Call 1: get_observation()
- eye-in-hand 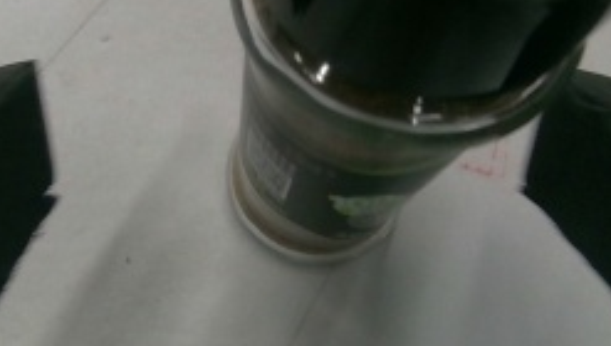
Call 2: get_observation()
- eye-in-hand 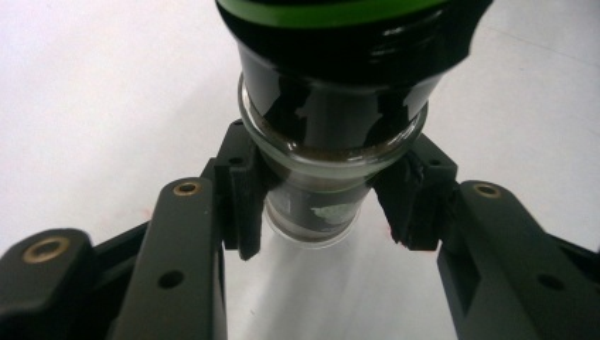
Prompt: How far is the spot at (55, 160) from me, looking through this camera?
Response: 17.2 centimetres

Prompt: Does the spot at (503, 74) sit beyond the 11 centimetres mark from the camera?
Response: yep

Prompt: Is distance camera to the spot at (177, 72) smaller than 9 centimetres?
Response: nope

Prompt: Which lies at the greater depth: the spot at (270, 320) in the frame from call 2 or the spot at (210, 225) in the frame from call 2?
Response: the spot at (270, 320) in the frame from call 2

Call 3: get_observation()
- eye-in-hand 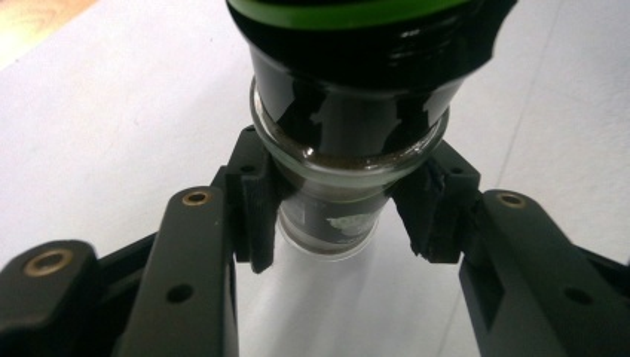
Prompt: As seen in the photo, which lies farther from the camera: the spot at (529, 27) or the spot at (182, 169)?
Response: the spot at (529, 27)

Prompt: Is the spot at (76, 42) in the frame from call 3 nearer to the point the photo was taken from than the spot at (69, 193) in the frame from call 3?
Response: nope

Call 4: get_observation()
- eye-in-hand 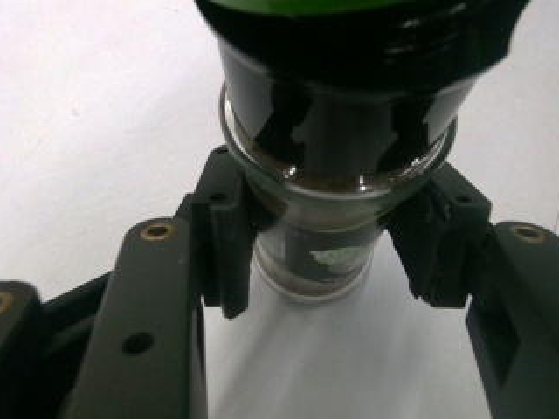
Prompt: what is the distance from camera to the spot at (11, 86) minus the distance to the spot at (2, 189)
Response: 2.4 centimetres

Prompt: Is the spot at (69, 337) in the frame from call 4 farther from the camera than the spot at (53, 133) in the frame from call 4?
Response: nope

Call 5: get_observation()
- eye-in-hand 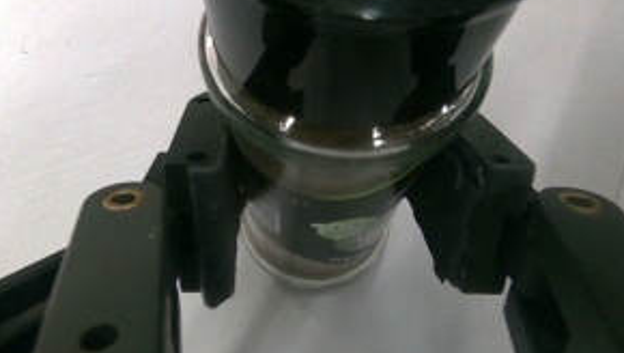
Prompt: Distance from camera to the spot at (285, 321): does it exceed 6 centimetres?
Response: yep

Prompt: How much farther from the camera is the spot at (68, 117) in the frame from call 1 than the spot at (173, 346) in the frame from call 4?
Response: 9.2 centimetres

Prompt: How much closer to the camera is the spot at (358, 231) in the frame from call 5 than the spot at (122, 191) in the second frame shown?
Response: 8.1 centimetres

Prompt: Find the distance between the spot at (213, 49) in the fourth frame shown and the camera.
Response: 18.3 centimetres

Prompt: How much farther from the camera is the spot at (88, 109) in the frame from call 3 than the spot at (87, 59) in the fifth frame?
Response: 3.1 centimetres

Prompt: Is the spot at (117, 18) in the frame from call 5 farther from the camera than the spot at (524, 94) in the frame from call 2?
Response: nope

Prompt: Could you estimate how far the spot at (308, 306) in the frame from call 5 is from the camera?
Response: 12.5 centimetres

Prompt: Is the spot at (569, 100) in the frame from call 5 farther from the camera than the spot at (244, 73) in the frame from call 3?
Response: nope

